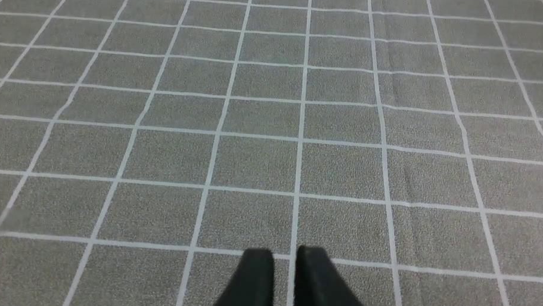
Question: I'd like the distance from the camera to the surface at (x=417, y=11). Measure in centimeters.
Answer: 43.1 centimeters or so.

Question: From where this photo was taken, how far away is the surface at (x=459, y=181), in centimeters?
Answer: Roughly 29.7 centimeters.

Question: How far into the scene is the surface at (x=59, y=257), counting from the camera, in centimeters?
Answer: Around 25.1 centimeters.

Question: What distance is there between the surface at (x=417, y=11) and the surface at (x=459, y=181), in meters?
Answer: Somewhere around 0.186 meters.

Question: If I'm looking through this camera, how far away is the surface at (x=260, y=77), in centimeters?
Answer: I'd estimate 36.0 centimeters.

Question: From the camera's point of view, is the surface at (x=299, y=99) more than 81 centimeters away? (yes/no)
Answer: No.

